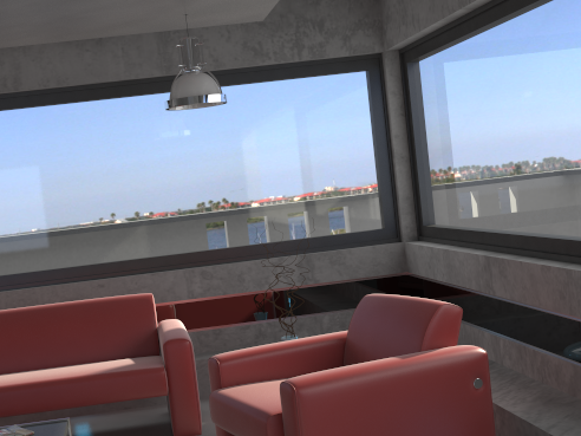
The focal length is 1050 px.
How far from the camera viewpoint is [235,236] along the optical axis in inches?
326

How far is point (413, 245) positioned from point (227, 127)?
1.72 m

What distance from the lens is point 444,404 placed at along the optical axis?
4926mm

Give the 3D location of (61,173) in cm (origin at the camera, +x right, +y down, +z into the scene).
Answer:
(-177, -35, 806)

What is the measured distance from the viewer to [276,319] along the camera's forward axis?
820cm

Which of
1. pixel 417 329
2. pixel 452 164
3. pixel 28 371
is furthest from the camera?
pixel 452 164

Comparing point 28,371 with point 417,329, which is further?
point 28,371

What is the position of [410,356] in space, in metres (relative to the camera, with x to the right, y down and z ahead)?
(0.56, 0.65, 4.95)

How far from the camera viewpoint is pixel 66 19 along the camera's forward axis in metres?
6.11

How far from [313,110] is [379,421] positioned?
13.1 ft

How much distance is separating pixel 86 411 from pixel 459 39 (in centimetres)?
375

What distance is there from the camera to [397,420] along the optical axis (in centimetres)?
482

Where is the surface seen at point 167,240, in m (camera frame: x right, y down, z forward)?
(-0.97, 0.18, 8.20)

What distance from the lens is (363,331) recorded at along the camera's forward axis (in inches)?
222

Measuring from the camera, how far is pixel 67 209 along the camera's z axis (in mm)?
8066

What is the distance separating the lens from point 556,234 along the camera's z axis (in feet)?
19.3

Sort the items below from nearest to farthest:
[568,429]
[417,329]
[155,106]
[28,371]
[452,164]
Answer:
[568,429] → [417,329] → [28,371] → [452,164] → [155,106]

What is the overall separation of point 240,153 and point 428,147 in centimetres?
145

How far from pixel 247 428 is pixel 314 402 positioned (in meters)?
0.48

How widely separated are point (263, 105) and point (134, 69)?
1.06 metres

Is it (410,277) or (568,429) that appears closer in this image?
(568,429)

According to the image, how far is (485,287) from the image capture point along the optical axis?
6.56m
